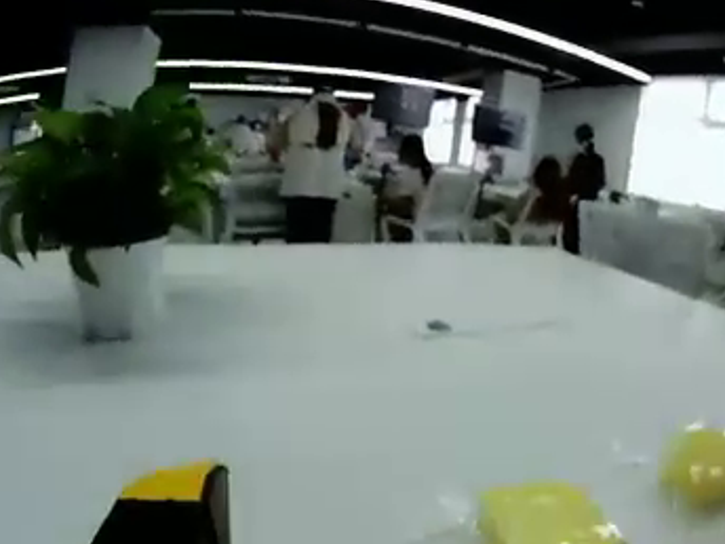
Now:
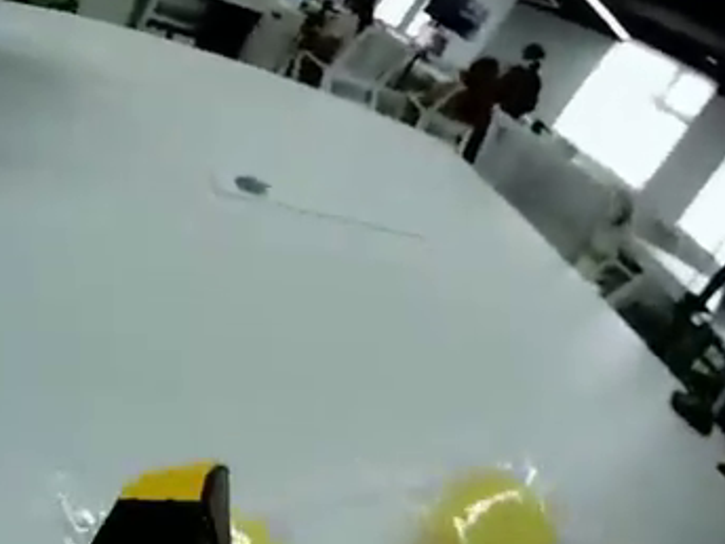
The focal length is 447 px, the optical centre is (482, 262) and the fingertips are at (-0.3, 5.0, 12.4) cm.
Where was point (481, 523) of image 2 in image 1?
[702, 461]
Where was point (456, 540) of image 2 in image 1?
[688, 474]
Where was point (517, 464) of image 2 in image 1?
[710, 426]
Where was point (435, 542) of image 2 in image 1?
[674, 478]
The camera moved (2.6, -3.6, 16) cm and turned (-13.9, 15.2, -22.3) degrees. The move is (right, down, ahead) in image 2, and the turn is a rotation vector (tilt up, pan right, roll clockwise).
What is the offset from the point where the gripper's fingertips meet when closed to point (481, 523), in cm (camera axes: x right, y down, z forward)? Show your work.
Match in image 1: (702, 461)
Lens distortion: too large to triangulate
Estimated depth ~ 22.4 cm
Right of the camera ~ -0.1 cm
Down from the camera ~ 14.9 cm
From the fingertips = (right, down, depth) - fingertips = (-0.1, 14.9, 22.4) - (-0.3, 5.0, 12.4) = (0.2, 9.9, 10.0) cm
Is that point where the fingertips would close? no
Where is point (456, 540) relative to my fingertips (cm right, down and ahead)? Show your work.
Match in image 1: (688, 474)
Lens distortion: large, but it has little effect on this depth
With the camera's turn undone = (688, 474) rotated by (13.9, -15.2, 22.3) degrees = (487, 378)
Disparity in y = 378 - 540 = -162 px
Pixels from centre = 378 - 262 = 116 px
Depth = (focal length * move down - pixels from centre * move ahead) / disparity = (447 * (-3.6) - 116 * 16) / (-162) = (-1609.2 - 1856) / (-162) = -3465.2 / (-162) = 21.4 cm
Right of the camera ~ -1.5 cm
Down from the camera ~ 15.5 cm
From the fingertips = (right, down, depth) - fingertips = (-1.5, 15.5, 21.4) - (-0.3, 5.0, 12.4) = (-1.2, 10.5, 9.0) cm
Is that point where the fingertips would close? no
